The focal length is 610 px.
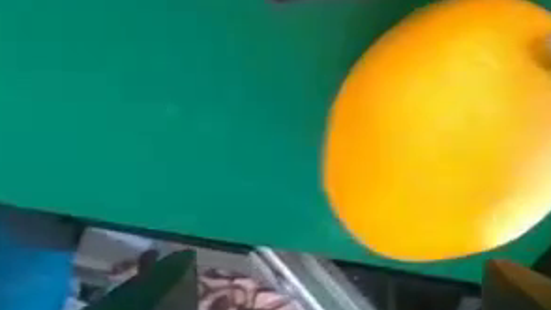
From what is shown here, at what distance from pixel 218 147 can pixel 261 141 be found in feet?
0.05

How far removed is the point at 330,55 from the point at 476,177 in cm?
5.9

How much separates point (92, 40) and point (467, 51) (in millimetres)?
103

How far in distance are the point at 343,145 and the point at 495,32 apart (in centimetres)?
4.1

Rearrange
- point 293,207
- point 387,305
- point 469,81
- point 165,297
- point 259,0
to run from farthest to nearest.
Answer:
point 387,305
point 293,207
point 259,0
point 469,81
point 165,297

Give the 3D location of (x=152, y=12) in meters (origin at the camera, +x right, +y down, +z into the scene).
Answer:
(-0.032, -0.038, 0.163)

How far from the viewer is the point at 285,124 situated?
0.623 feet

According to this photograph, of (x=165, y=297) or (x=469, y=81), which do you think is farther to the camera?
(x=469, y=81)

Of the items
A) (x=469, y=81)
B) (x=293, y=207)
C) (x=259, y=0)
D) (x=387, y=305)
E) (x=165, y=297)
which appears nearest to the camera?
(x=165, y=297)

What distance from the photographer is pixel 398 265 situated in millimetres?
243

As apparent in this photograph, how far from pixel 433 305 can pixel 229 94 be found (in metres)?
0.15

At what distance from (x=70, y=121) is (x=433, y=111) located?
124 mm

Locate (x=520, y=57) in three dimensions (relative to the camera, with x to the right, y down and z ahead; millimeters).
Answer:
(49, -19, 121)

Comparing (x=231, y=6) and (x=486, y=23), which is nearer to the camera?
(x=486, y=23)

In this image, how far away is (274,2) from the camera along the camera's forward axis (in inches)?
6.14

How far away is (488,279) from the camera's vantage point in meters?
0.10

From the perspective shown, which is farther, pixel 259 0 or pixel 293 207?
pixel 293 207

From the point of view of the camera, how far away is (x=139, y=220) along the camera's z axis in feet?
0.78

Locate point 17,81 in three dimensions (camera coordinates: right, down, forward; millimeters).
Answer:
(-78, -22, 188)

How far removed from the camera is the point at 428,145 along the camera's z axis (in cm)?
12.5

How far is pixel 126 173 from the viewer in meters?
0.22

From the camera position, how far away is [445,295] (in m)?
0.26

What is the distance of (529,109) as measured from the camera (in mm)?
121
